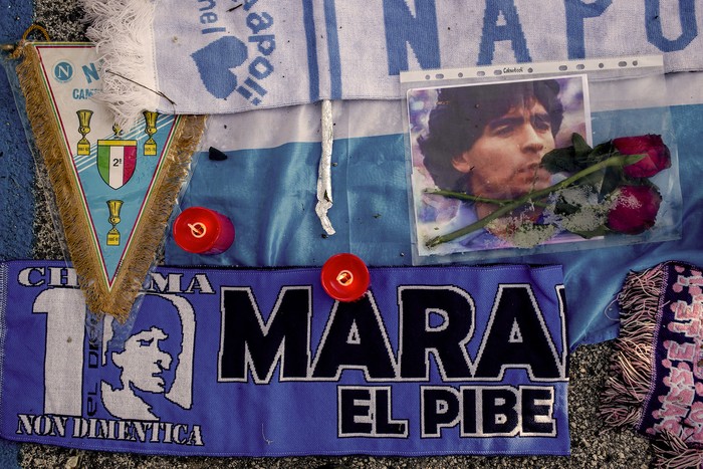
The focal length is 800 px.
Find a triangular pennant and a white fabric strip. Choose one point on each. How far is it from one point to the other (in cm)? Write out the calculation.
Triangular pennant: at (103, 172), depth: about 89.7 cm
White fabric strip: at (325, 169), depth: about 88.7 cm
Difference in the image plane: about 24.9 cm
Depth difference = 89.7 - 88.7 = 1.0 cm
Total distance = sqrt(difference in the image plane^2 + depth difference^2) = sqrt(24.9^2 + 1.0^2) = 24.9 cm
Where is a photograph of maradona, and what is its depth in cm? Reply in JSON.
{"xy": [489, 160], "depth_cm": 88.8}
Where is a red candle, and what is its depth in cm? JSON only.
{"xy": [203, 231], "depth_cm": 85.1}
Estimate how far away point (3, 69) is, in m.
0.91
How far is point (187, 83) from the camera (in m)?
0.90
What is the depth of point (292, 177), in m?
0.89
